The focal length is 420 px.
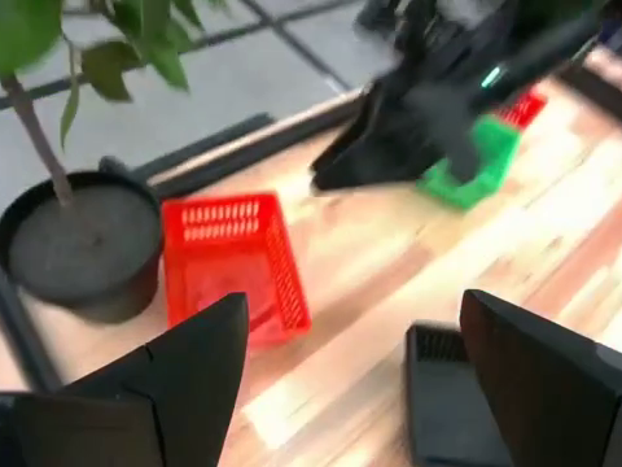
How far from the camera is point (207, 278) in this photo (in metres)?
0.427

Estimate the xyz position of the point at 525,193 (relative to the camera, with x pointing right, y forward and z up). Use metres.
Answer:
(0.291, 0.563, 0.054)

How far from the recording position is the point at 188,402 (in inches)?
2.73

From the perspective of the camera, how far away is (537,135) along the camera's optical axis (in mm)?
640

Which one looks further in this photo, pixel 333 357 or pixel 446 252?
pixel 446 252

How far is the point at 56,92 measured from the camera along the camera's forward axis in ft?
5.579

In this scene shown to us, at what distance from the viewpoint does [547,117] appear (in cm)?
67.0

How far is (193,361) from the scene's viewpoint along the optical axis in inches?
2.81

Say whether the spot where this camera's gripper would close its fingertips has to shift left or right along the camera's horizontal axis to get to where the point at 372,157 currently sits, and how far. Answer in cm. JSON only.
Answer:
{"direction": "right", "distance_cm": 2.8}

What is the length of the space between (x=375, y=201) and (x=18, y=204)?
35.9 centimetres

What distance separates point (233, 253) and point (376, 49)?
2.143 m

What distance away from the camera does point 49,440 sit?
3.9 cm

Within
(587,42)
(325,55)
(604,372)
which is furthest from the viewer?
(325,55)

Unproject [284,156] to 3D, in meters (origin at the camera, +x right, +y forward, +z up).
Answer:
(-0.034, 0.537, 0.098)

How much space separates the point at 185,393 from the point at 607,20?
0.307m

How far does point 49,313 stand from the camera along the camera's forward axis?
15.22 inches

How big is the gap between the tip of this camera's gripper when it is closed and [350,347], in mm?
311

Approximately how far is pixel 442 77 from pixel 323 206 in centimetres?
27.0

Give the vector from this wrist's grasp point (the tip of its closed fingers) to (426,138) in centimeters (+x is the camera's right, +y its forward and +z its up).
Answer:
(5.7, 14.0, 7.7)

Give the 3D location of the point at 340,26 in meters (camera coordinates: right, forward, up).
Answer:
(0.165, 2.364, 1.164)

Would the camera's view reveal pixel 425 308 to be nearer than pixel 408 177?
No

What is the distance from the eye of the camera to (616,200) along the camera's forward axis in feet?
1.905

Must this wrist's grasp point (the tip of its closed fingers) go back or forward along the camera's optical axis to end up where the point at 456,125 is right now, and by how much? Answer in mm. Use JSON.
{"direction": "forward", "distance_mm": 122}

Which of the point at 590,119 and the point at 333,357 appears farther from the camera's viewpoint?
the point at 590,119

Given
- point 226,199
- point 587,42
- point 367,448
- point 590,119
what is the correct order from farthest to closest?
point 590,119
point 226,199
point 367,448
point 587,42

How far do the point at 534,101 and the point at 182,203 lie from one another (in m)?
0.494

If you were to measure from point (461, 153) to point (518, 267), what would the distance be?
12.25 inches
